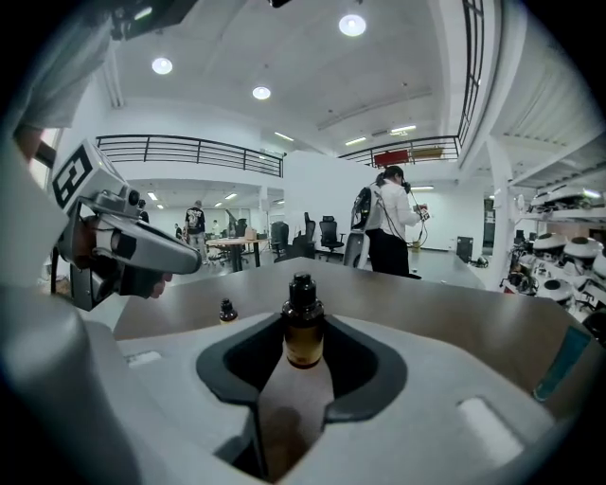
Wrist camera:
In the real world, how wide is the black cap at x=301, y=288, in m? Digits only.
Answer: 0.017
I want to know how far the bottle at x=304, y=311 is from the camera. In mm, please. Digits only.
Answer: 94
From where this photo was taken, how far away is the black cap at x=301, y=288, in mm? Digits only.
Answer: 93
